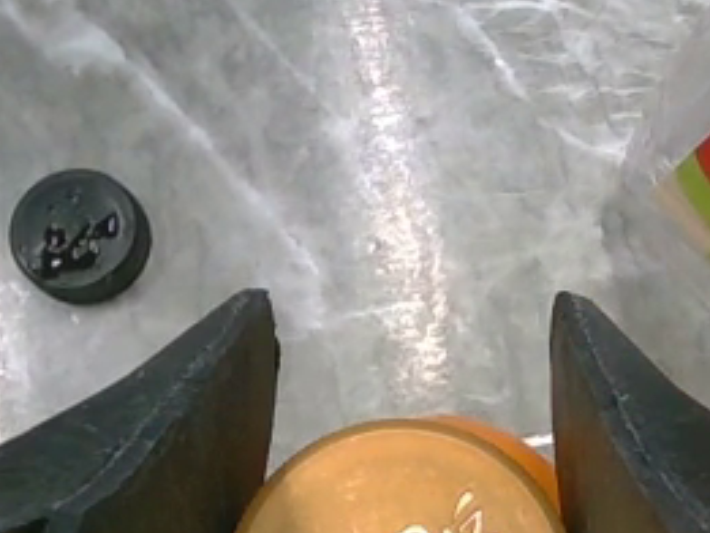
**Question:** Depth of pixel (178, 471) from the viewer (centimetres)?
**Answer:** Around 10.3 cm.

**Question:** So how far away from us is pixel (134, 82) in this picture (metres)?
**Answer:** 0.269 m or so.

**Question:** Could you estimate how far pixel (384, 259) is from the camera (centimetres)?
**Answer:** Pixel (384, 259) sits about 25.7 cm away.

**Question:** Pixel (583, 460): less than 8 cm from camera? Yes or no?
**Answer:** No

